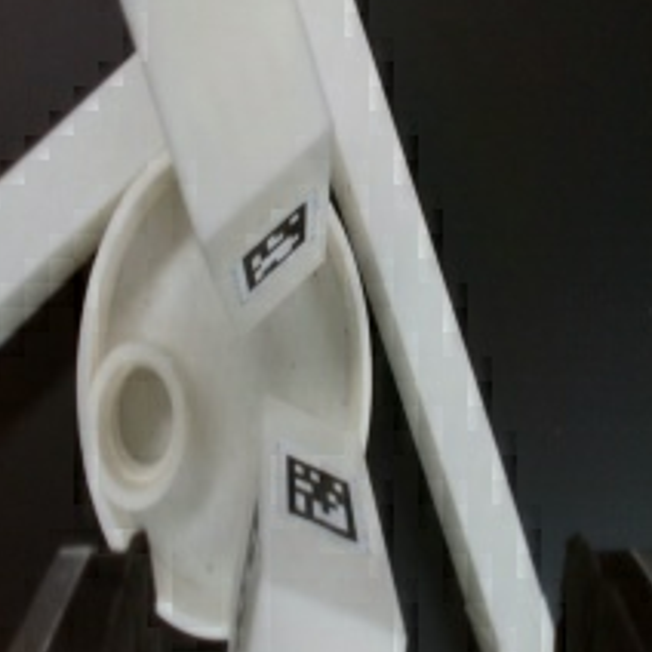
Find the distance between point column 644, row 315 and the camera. 22.9 cm
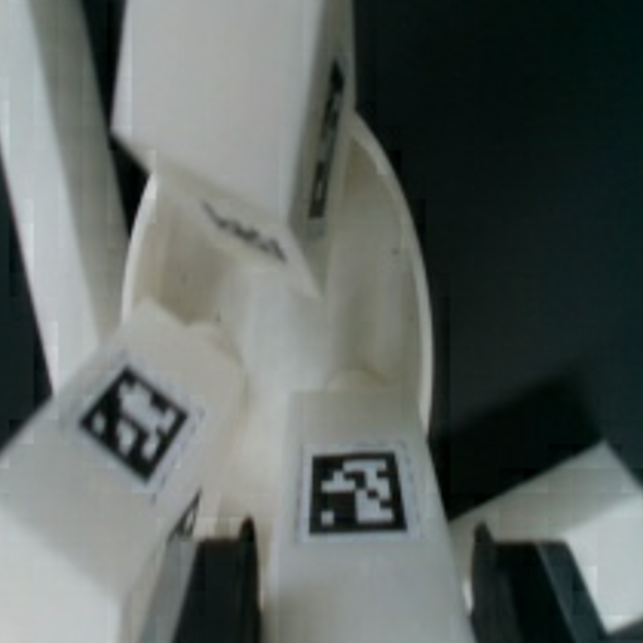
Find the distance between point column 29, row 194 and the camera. 16.1 cm
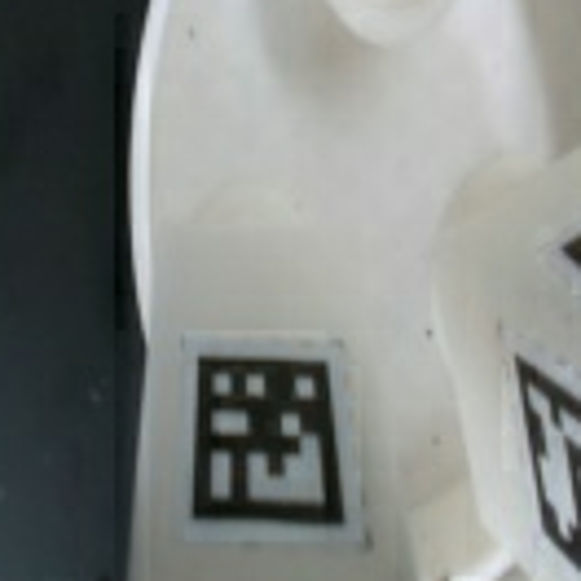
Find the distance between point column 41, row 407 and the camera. 16.9 cm
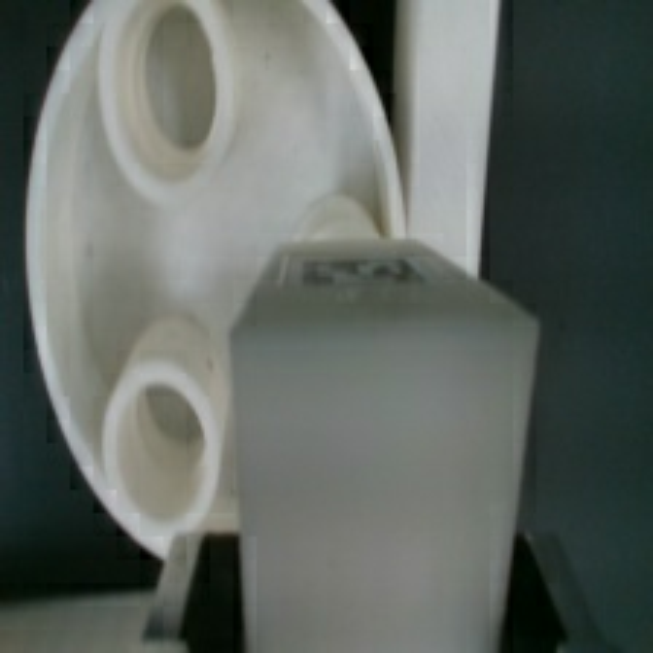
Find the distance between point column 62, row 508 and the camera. 16.6 cm
